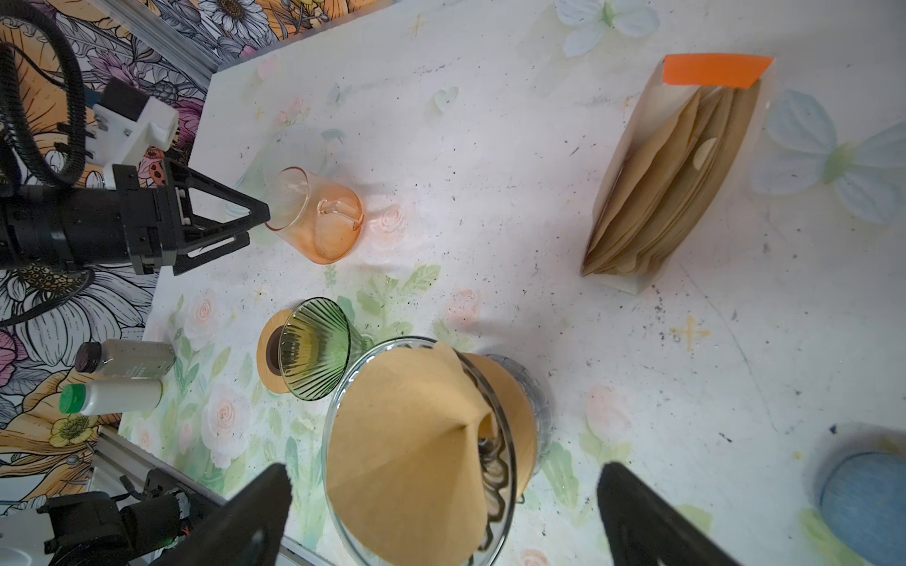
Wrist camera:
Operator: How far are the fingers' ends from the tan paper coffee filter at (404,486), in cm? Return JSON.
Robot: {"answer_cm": 10.2}
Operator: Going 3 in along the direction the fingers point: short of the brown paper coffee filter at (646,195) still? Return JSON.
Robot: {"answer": true}
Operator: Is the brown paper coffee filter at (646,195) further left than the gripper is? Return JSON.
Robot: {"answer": false}
